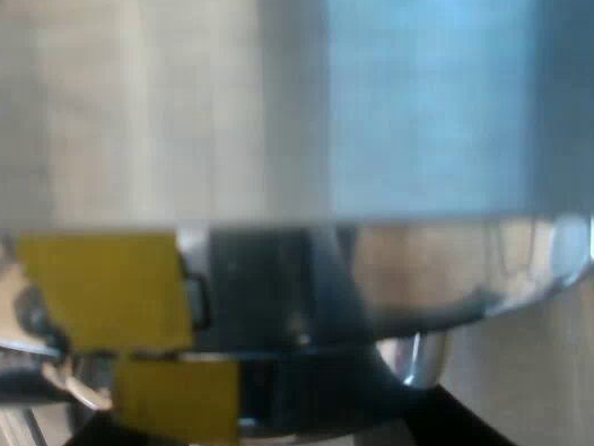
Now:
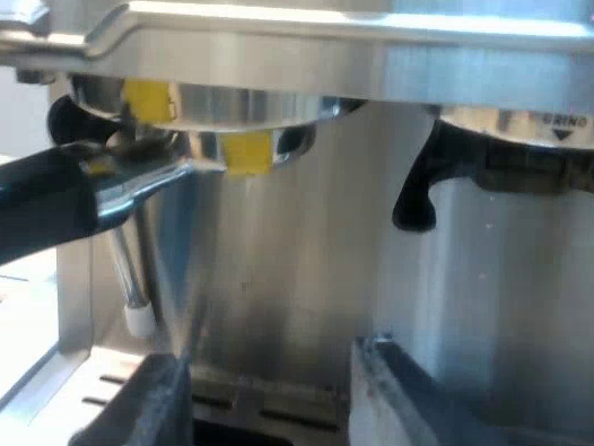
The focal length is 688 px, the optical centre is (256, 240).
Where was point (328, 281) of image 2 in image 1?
out of view
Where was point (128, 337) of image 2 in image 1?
out of view
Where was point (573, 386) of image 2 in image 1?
out of view
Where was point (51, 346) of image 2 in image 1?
out of view
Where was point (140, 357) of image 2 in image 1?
out of view
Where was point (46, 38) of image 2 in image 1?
out of view
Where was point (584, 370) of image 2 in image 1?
out of view
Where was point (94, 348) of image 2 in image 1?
out of view
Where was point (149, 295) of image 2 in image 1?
out of view
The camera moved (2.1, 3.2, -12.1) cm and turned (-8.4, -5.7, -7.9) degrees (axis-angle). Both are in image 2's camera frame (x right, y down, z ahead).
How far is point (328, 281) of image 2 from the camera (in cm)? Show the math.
Match in image 1: out of view, so can't triangulate
Depth by eye: about 29.9 cm
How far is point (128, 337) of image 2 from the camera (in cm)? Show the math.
Match in image 1: out of view, so can't triangulate
Depth by eye: about 34.0 cm
